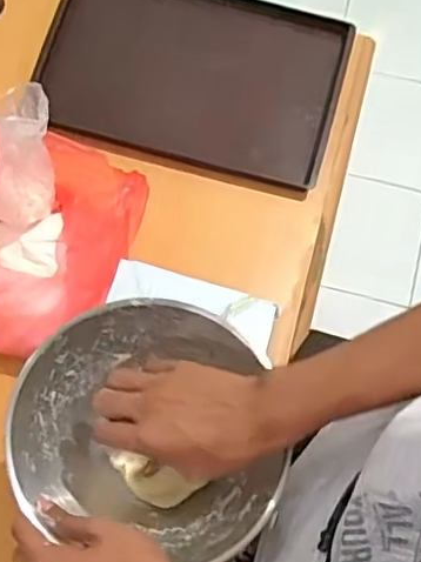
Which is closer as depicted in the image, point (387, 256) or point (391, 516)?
point (391, 516)

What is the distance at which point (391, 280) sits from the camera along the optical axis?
6.079 ft

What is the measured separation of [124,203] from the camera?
2.118 feet

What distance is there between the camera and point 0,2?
973 mm

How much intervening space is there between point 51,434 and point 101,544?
132mm

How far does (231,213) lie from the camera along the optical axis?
2.906ft

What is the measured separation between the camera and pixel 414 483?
360 millimetres

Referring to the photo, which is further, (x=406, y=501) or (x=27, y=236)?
(x=27, y=236)

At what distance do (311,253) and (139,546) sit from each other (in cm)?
47.4

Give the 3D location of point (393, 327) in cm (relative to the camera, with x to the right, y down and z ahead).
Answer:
(12.0, 3.2, 46.6)

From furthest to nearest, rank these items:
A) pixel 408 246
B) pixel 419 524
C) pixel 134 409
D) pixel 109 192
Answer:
pixel 408 246 → pixel 109 192 → pixel 134 409 → pixel 419 524

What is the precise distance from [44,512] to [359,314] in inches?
48.39

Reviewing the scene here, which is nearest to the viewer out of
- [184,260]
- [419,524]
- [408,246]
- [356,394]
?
[419,524]

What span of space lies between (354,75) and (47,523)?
707 mm

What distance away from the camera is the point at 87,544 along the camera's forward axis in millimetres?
461

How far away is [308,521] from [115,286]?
0.986 feet

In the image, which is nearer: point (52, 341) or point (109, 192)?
point (52, 341)

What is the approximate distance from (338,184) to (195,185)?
0.564 ft

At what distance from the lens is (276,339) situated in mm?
833

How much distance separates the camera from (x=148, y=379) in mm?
521

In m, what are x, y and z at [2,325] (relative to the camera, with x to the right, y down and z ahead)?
(-0.219, 0.046, 0.706)

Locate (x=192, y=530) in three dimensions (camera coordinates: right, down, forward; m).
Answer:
(-0.014, 0.210, 0.553)

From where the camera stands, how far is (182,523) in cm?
56.1
